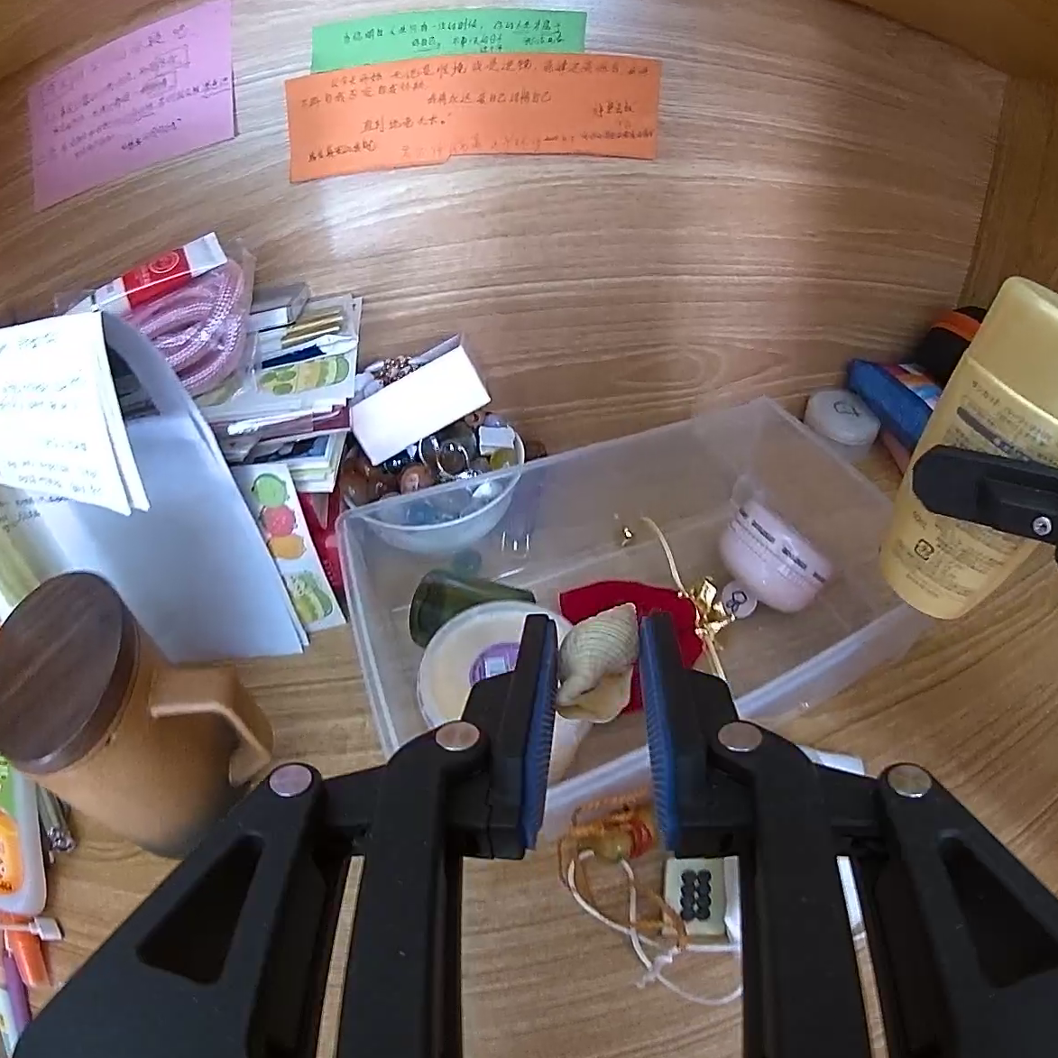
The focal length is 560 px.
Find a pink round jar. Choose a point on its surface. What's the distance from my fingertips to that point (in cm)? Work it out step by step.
Where the fingertips would meet: at (601, 636), depth ≈ 13.1 cm
Pink round jar: at (775, 554), depth ≈ 25.7 cm
Ahead = object depth − fingertip depth = 25.7 − 13.1 = 12.6 cm
Right of the fingertips ≈ 8.4 cm
Down from the fingertips ≈ -0.5 cm
Straight-line distance = √(ahead² + right² + down²) = √(12.6² + 8.4² + (-0.5)²) = 15.2 cm
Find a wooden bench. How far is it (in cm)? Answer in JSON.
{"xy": [964, 766], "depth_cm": 21.9}
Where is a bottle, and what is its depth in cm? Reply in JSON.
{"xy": [1028, 374], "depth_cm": 10.0}
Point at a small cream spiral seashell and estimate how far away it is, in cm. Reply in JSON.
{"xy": [599, 662], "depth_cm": 12.2}
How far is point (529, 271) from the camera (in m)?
0.312
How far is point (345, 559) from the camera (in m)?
0.219
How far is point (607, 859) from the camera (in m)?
0.187
